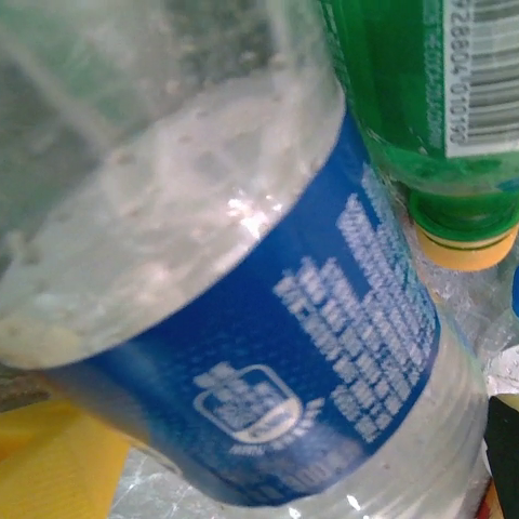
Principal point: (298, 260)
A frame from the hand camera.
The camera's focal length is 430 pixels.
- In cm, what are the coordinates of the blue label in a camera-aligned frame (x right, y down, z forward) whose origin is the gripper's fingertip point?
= [-0.4, -2.1, -4.7]
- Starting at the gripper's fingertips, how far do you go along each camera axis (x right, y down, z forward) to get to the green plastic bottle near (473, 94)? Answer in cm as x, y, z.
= [2.4, -5.9, -3.2]
